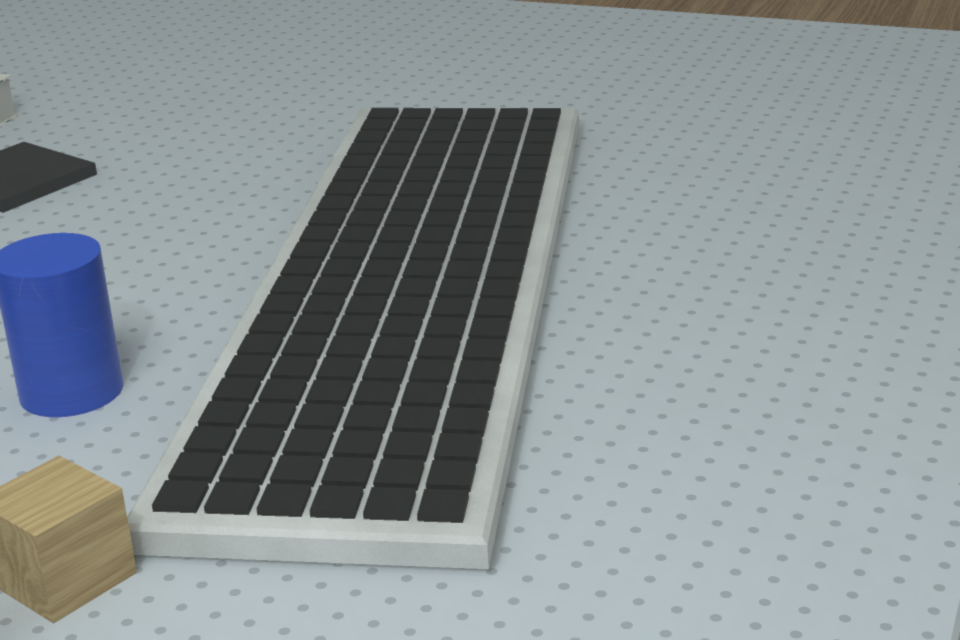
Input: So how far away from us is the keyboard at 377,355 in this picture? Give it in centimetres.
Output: 64.7 cm.
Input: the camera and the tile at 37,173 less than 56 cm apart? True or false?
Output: False.
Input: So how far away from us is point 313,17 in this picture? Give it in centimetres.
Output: 115.5 cm.
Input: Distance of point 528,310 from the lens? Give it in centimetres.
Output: 68.4 cm.
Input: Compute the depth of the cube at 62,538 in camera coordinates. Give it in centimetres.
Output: 51.7 cm.
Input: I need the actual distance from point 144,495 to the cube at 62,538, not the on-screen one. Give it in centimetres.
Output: 5.2 cm.
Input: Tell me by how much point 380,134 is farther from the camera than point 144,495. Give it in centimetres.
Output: 31.4 cm.
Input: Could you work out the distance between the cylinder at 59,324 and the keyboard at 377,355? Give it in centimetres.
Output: 12.8 cm.
